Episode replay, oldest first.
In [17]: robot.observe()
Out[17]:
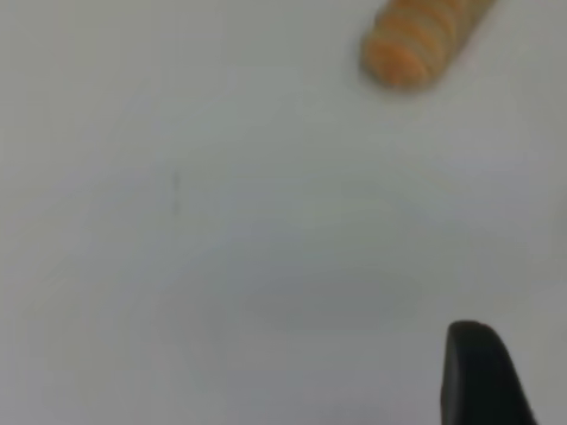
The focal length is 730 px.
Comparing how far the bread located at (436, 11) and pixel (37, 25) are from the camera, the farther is pixel (37, 25).
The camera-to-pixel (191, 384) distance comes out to 45 centimetres.
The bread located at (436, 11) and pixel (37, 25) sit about 32 centimetres from each other.
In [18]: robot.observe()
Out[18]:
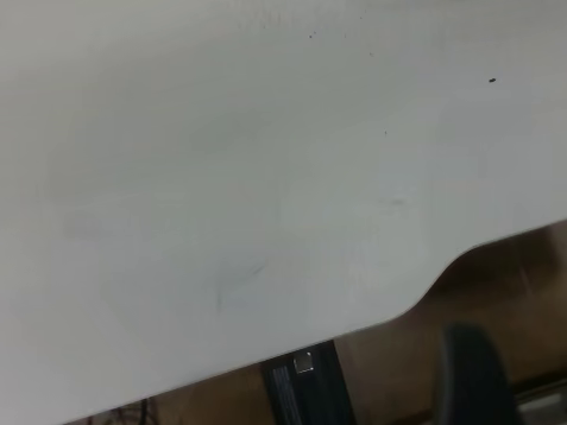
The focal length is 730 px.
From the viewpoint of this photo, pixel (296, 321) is 40 centimetres away.
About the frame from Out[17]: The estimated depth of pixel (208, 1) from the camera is 60 centimetres.
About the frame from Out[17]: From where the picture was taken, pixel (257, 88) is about 55 centimetres away.
